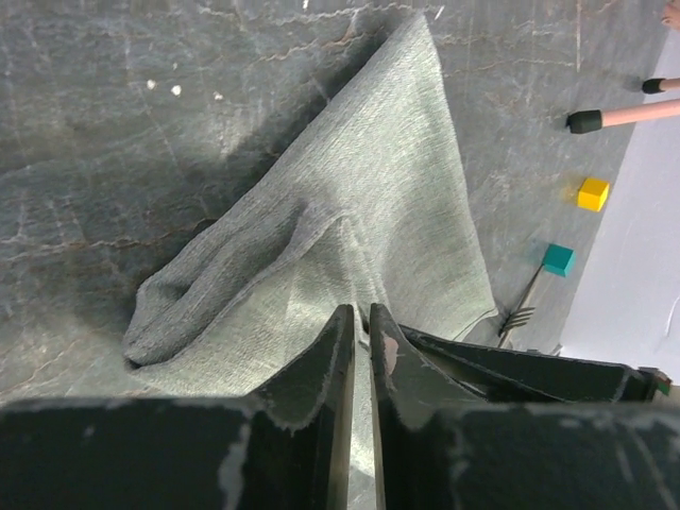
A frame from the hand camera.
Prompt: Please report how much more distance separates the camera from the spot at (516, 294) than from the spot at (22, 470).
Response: Roughly 42.8 centimetres farther from the camera.

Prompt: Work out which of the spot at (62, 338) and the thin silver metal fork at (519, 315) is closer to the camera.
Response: the spot at (62, 338)

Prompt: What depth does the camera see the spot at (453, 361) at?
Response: It's about 21.6 centimetres away.

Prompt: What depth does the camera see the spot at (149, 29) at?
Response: Around 12.1 centimetres.

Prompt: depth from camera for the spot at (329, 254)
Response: I'd say 17.8 centimetres.

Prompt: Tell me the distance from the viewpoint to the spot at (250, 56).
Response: Roughly 14.6 centimetres from the viewpoint.

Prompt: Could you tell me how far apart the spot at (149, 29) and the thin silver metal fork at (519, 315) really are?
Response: They're about 44.4 centimetres apart.

